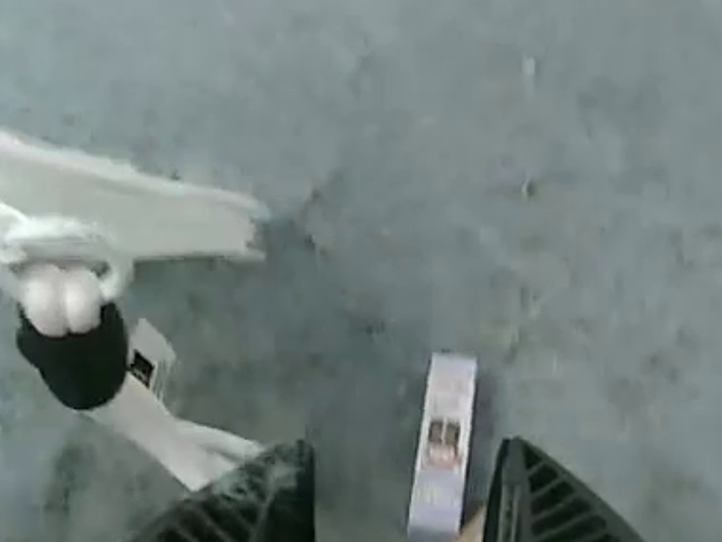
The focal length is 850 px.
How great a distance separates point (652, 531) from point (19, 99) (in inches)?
14.04

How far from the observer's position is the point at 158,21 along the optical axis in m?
0.472

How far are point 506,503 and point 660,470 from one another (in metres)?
0.208

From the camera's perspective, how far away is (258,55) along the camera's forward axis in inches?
17.67

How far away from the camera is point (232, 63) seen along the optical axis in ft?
1.466

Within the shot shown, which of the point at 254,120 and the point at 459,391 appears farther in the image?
the point at 254,120

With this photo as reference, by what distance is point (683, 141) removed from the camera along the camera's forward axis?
39.4cm

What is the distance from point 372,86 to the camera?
0.430 m

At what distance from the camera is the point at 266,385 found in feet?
1.079

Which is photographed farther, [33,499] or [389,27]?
[389,27]

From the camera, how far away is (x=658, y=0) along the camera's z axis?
0.456m

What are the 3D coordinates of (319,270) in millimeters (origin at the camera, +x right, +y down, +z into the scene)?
(-18, 0, 361)

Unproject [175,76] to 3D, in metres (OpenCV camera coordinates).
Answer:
(-0.095, -0.099, 0.443)

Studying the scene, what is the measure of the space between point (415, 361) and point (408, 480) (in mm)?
50

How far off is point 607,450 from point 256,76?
255 millimetres

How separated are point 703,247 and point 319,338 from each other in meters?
0.165

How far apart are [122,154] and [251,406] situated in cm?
15.6

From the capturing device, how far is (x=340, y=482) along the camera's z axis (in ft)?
0.993

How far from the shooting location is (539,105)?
414mm

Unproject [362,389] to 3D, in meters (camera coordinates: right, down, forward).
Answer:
(0.001, 0.045, 0.326)

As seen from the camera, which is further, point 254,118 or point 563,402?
point 254,118
